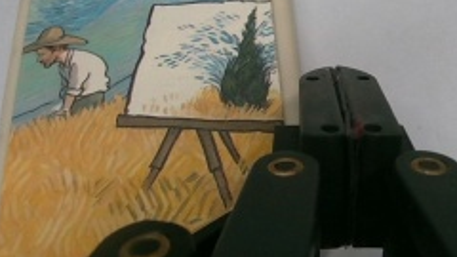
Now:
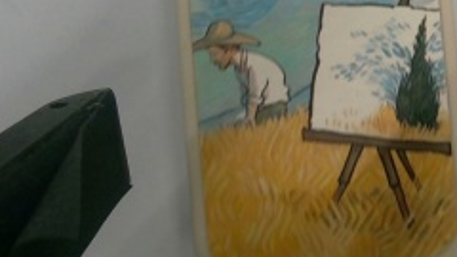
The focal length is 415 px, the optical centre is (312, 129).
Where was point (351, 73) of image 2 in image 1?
[175, 61]
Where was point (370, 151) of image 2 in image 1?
[189, 133]
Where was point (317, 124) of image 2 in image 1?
[133, 110]
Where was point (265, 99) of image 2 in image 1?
[84, 91]
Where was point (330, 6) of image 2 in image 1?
[160, 6]
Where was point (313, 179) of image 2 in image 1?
[122, 167]
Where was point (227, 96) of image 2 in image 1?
[46, 90]
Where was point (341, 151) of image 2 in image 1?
[157, 135]
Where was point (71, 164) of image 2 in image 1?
out of view
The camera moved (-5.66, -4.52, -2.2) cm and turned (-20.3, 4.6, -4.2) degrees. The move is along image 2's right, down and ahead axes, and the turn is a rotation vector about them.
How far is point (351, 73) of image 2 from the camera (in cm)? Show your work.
In image 1: (175, 61)
Lens distortion: small
With the camera's turn undone = (175, 61) rotated by (20.3, -4.6, 4.2) degrees = (126, -126)
Disparity in x = 126 - 351 = -225 px
Pixels from centre = 126 - 312 = -186 px
Depth = (focal length * move right - pixels from centre * move ahead) / disparity = (415 * (-5.66) - (-186) * (-2.2)) / (-225) = (-2348.9 - 409.2) / (-225) = -2758.1 / (-225) = 12.3 cm
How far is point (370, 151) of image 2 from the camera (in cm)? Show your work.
In image 1: (189, 133)
Lens distortion: small
With the camera's turn undone = (189, 133) rotated by (20.3, -4.6, 4.2) degrees = (148, -34)
Disparity in x = 148 - 370 = -222 px
Pixels from centre = 148 - 312 = -164 px
Depth = (focal length * move right - pixels from centre * move ahead) / disparity = (415 * (-5.66) - (-164) * (-2.2)) / (-222) = (-2348.9 - 360.8) / (-222) = -2709.7 / (-222) = 12.2 cm
